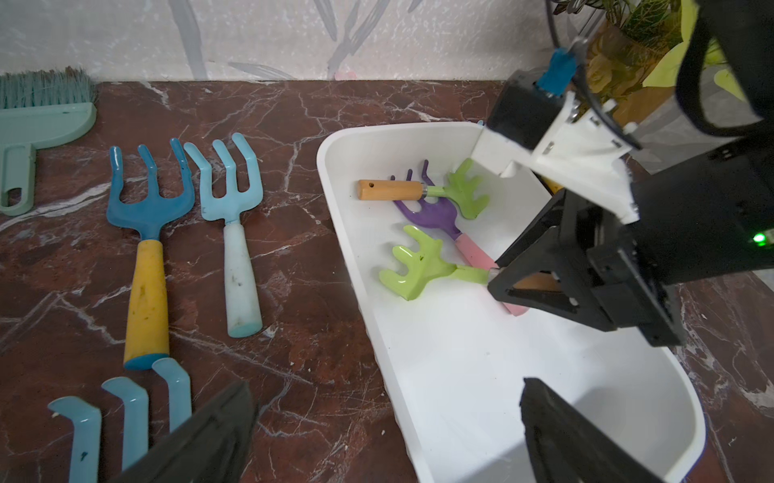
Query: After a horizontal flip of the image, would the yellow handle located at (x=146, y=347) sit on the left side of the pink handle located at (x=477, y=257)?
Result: no
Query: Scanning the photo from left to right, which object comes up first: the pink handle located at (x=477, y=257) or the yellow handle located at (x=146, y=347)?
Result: the yellow handle
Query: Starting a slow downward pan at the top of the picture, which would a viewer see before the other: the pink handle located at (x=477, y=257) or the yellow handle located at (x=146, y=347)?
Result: the pink handle
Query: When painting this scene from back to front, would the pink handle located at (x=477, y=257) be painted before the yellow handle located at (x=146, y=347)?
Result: yes
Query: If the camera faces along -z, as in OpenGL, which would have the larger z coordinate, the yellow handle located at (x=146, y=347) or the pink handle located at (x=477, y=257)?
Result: the yellow handle
